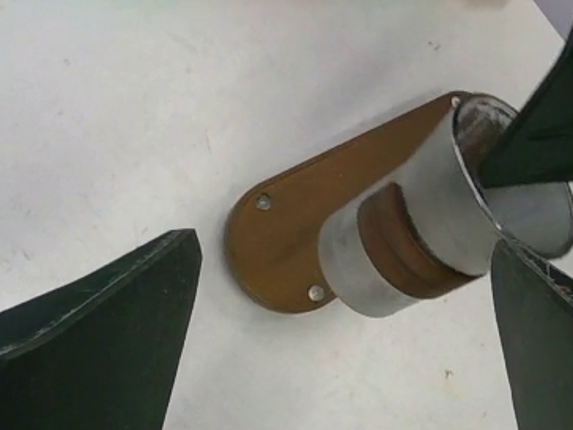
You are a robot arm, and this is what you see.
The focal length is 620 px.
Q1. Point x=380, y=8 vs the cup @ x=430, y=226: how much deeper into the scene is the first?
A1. Estimated 31.7 centimetres.

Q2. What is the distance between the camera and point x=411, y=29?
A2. That's 59.3 centimetres.

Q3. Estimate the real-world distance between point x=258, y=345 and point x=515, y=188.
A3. My estimate is 23.0 centimetres.

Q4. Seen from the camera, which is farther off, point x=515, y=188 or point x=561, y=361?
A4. Point x=515, y=188 is more distant.

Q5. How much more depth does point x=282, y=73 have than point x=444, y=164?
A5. Something like 26.7 centimetres.

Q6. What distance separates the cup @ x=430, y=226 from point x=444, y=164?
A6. 2.9 centimetres or so.

